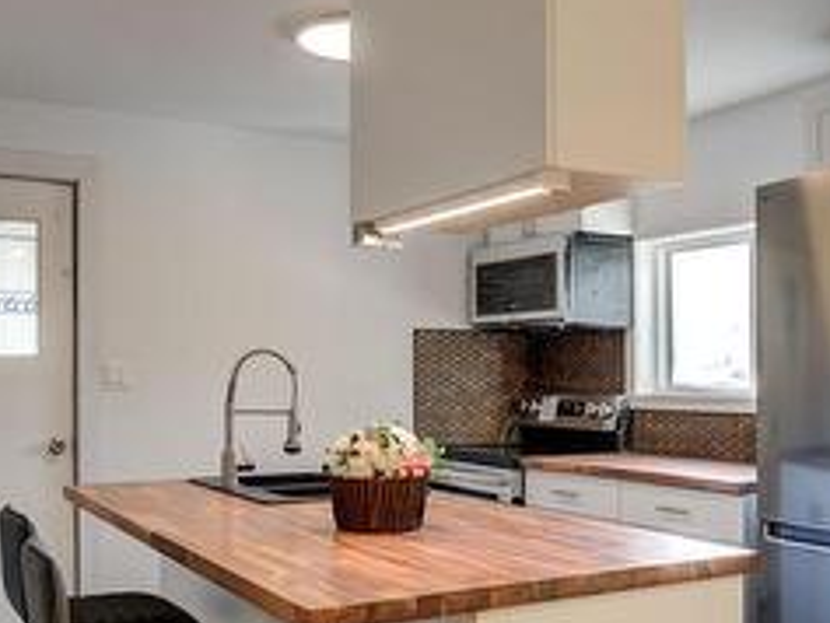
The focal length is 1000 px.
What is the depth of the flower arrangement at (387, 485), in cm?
213.9
